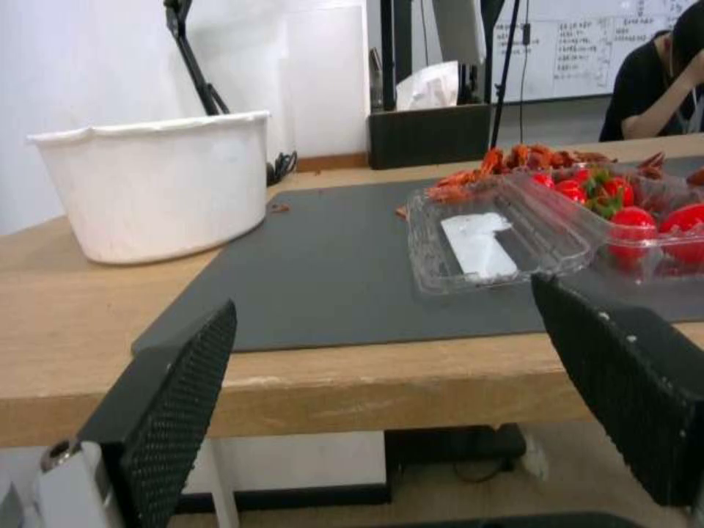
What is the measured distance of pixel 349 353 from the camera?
18.6cm

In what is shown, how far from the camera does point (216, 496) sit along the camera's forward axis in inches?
37.30

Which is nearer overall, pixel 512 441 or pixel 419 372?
pixel 419 372

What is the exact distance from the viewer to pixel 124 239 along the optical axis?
0.320 meters

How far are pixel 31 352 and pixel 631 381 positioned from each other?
0.294 m

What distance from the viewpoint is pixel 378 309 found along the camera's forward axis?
0.218 meters

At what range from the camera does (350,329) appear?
204 millimetres

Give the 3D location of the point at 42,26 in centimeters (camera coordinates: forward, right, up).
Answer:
(72.5, -62.9, 37.2)

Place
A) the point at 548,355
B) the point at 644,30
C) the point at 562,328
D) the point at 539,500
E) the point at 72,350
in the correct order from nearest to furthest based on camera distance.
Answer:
the point at 562,328 → the point at 548,355 → the point at 72,350 → the point at 539,500 → the point at 644,30

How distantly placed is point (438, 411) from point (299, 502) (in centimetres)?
98.2

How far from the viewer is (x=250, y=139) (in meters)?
0.353

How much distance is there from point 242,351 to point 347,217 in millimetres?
233

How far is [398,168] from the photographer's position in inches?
27.17

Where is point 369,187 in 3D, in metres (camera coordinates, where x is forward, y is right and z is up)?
(0.537, 0.029, 0.091)

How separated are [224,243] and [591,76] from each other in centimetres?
291.0

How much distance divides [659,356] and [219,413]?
0.554 ft

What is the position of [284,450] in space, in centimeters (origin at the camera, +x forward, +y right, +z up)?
(97.9, -17.9, -37.4)

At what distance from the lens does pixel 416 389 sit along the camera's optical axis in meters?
0.166

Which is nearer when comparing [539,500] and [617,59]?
[539,500]

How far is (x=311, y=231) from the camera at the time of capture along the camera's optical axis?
0.371 m

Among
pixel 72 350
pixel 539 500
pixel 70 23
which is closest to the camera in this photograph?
pixel 72 350

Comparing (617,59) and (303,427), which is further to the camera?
(617,59)

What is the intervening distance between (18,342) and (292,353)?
7.40 inches
